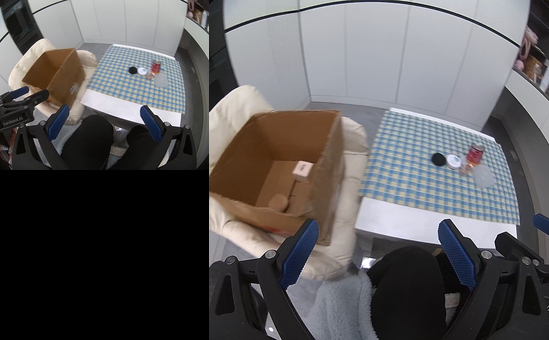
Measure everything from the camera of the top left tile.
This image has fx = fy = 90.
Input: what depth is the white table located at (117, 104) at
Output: Around 39.9 centimetres
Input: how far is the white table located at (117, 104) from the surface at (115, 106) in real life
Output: Around 1.6 centimetres
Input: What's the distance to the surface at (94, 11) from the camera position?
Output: Around 97.4 centimetres
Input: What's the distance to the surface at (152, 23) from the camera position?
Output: Around 82.6 centimetres
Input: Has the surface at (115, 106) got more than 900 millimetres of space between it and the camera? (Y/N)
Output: N
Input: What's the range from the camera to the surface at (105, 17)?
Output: Around 103.2 centimetres
